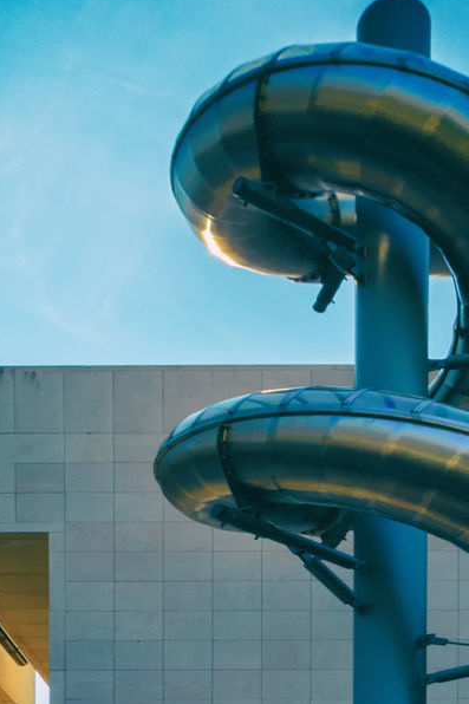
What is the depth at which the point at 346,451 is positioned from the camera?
9038 millimetres

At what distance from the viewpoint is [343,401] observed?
30.5ft

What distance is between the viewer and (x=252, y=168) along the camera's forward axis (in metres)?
10.7

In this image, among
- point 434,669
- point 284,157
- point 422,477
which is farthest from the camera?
point 434,669

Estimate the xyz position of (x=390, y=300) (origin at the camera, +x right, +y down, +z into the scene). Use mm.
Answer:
(1651, -532, 11229)

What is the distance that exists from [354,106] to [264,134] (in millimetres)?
932

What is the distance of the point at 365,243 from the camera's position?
11.5 meters

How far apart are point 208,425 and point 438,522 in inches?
91.4

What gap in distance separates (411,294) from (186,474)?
315 centimetres

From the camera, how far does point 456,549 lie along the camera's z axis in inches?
702

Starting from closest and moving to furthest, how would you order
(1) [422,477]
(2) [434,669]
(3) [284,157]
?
(1) [422,477] → (3) [284,157] → (2) [434,669]

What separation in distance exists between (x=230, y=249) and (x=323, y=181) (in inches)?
74.3

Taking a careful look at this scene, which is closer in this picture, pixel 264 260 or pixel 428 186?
pixel 428 186

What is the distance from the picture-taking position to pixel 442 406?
30.2 ft

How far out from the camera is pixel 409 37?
11.8 meters

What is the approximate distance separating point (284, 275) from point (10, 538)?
7.95 meters

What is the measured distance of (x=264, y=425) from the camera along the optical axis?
9.48 meters

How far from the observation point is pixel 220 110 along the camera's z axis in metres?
10.7

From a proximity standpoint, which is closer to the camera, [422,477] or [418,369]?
[422,477]

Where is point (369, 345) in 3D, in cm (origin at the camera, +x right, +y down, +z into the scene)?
(142, -6, 1116)

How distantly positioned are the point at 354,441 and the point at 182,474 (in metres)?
2.00

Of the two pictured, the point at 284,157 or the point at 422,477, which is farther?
the point at 284,157

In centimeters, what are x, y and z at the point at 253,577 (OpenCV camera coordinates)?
(32, 381, 1747)
